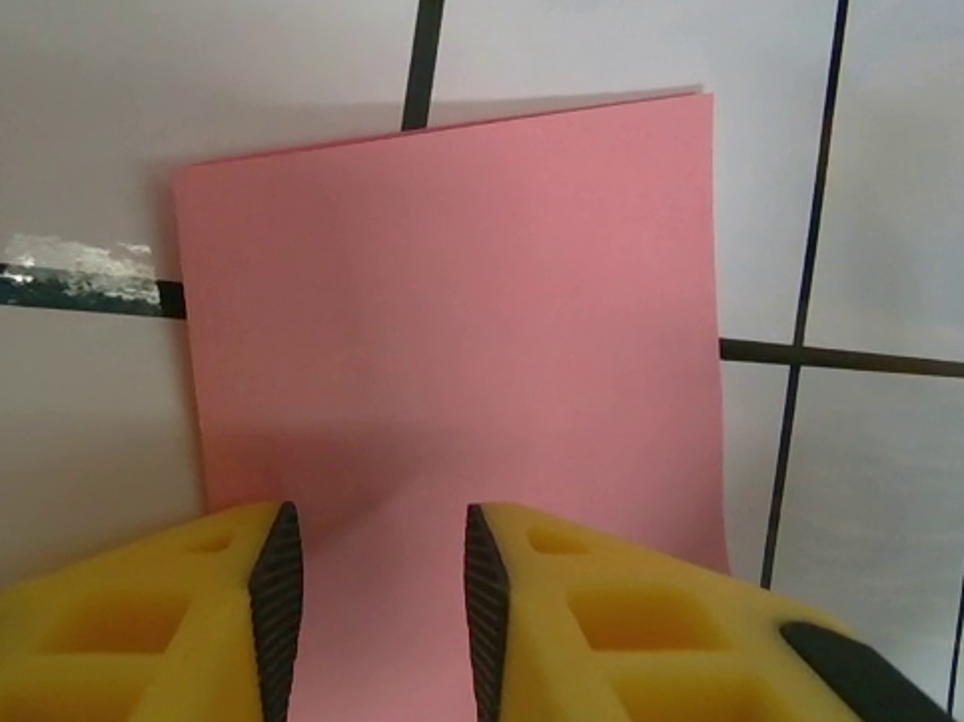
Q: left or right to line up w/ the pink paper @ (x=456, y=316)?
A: right
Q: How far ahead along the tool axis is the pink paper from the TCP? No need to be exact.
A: around 1 in
